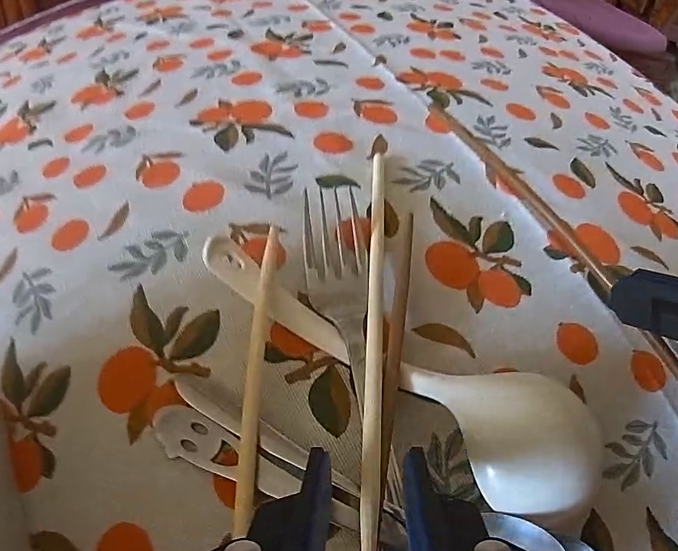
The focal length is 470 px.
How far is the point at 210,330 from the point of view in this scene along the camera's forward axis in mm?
176

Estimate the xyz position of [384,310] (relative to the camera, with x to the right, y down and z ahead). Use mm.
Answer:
(18, 13, 182)

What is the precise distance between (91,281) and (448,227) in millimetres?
165

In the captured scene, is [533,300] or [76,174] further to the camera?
[76,174]

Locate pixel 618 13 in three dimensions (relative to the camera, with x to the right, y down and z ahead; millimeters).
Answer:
(670, -690, 893)

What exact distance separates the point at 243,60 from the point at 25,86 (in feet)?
0.662

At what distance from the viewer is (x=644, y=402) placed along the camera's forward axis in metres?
0.162

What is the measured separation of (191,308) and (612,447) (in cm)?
17.5

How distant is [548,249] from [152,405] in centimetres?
18.7

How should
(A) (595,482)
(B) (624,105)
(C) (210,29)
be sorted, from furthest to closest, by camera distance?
1. (C) (210,29)
2. (B) (624,105)
3. (A) (595,482)

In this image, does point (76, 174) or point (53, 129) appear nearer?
point (76, 174)

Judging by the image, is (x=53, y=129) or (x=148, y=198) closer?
(x=148, y=198)

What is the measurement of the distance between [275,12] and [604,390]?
0.407 meters

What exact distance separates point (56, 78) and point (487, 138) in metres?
0.344

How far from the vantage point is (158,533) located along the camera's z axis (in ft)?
0.417

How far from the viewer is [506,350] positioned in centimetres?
17.5

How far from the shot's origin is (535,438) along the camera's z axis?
0.423ft

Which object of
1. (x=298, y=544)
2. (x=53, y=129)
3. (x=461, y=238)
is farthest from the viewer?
(x=53, y=129)

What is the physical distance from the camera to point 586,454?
0.424ft

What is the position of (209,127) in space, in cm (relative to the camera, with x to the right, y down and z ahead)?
(-7.6, -8.9, 26.2)

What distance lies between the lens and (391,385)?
16.0 centimetres

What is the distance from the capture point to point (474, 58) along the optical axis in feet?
1.129

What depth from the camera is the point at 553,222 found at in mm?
224
